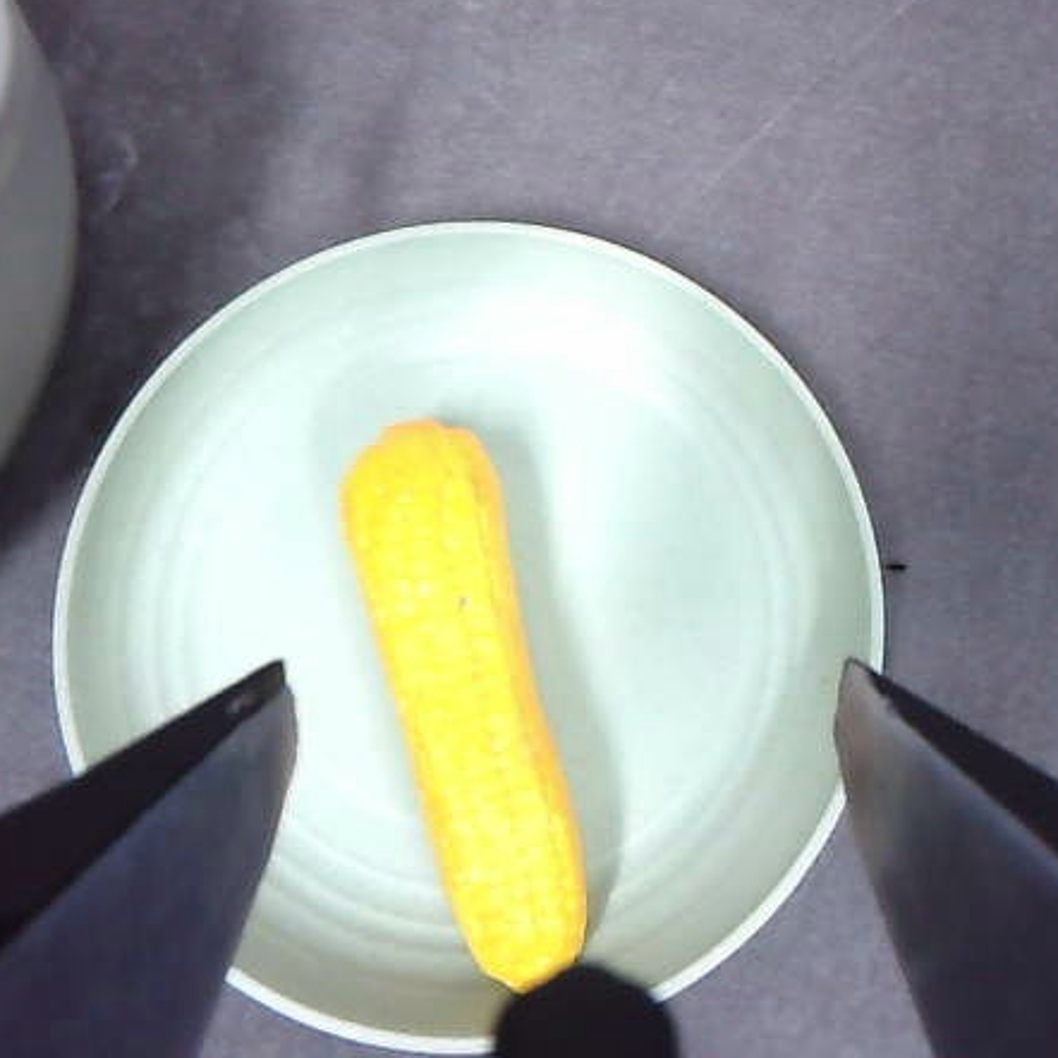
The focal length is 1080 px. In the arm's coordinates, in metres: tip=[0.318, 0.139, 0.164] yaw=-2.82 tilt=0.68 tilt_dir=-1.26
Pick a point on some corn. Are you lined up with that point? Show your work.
Corn: pixel (465, 702)
Where the gripper would land, going straight down: (552, 753)
Gap right in the picture ≈ -0.020 m
Gap up in the picture ≈ 0.010 m
Picture right, in the arm's axes = (cos(yaw), sin(yaw)) = (cos(-2.82), sin(-2.82)) = (-0.949, -0.316)
Picture up, in the arm's axes = (-sin(yaw), cos(yaw)) = (0.316, -0.949)
Move = gap right · picture right + gap up · picture up = -0.020 · (-0.949, -0.316) + 0.010 · (0.316, -0.949) = (0.022, -0.003) m
Target = tip + move = (0.318, 0.139) + (0.022, -0.003) = (0.340, 0.136) m
Length of the move = √(0.022² + (-0.003)²) = 0.022 m
Lined up (within 0.02 m)? 0.022 ≥ 0.02, so no
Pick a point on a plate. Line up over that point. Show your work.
Plate: pixel (716, 511)
Where the gripper would land, going straight down: (552, 753)
Gap right in the picture ≈ 0.043 m
Gap up in the picture ≈ 0.065 m
Picture right, in the arm's axes = (cos(yaw), sin(yaw)) = (cos(-2.82), sin(-2.82)) = (-0.949, -0.316)
Picture up, in the arm's axes = (-sin(yaw), cos(yaw)) = (0.316, -0.949)
Move = gap right · picture right + gap up · picture up = 0.043 · (-0.949, -0.316) + 0.065 · (0.316, -0.949) = (-0.020, -0.075) m
Target = tip + move = (0.318, 0.139) + (-0.020, -0.075) = (0.298, 0.064) m
Length of the move = √((-0.020)² + (-0.075)²) = 0.078 m
Lined up to begin with (within 0.02 m)? 0.078 ≥ 0.02, so no
